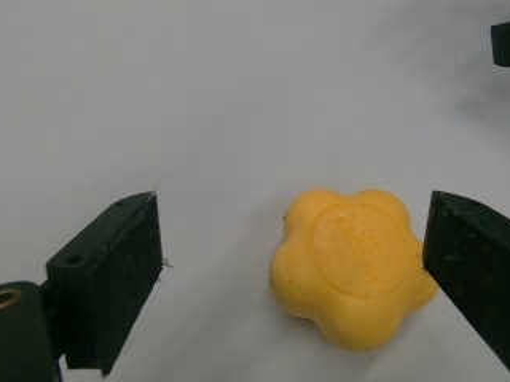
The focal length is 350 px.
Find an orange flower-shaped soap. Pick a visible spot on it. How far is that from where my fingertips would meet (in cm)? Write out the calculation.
Where the fingertips would meet: at (286, 214), depth ≈ 11.4 cm
Orange flower-shaped soap: at (353, 266), depth ≈ 12.4 cm
Forward = object depth − fingertip depth = 12.4 − 11.4 = 1.0 cm
Right of the fingertips ≈ 2.5 cm
Down from the fingertips ≈ 2.0 cm
Distance = √(forward² + right² + down²) = √(1.0² + 2.5² + 2.0²) = 3.4 cm
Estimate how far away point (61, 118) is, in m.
0.201
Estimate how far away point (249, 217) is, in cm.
17.2
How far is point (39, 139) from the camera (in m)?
0.193
